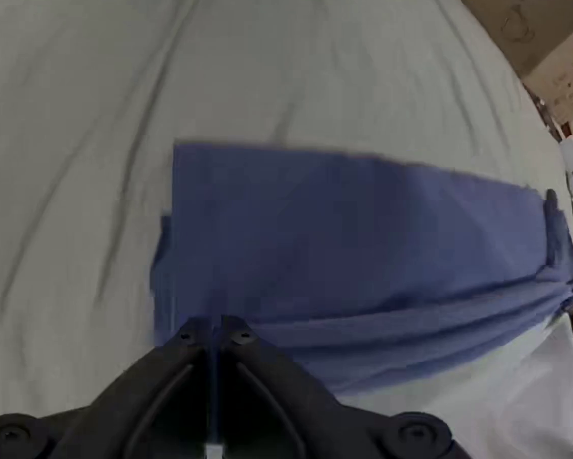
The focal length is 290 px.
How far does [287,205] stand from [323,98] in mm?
102

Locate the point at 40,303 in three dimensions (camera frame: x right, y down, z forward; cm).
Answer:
(-12.1, 4.2, 10.6)

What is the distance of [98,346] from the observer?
0.115m

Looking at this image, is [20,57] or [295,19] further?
[295,19]

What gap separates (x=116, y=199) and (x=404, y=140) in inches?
9.30

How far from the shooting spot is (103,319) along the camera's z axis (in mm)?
119

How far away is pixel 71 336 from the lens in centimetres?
11.0

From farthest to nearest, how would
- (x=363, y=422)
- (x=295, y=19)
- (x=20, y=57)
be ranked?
1. (x=295, y=19)
2. (x=20, y=57)
3. (x=363, y=422)

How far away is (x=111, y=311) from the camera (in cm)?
12.2

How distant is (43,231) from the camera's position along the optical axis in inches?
4.52

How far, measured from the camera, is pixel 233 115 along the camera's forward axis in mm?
181

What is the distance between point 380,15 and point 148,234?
1.349 ft

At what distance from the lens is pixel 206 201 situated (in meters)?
0.158

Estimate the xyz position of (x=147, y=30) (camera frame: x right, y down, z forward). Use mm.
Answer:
(-103, -161, 174)

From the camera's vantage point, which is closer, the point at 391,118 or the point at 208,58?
the point at 208,58

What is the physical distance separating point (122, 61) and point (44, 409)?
0.231m

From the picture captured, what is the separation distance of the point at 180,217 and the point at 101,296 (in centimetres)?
6.1

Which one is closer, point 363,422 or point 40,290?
point 363,422

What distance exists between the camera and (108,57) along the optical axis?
15.5cm

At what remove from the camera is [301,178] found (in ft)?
0.619

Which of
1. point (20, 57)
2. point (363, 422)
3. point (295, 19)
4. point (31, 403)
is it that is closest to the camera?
point (363, 422)

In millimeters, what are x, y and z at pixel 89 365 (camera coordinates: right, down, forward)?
(-93, 72, 111)

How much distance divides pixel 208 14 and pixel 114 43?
92 mm
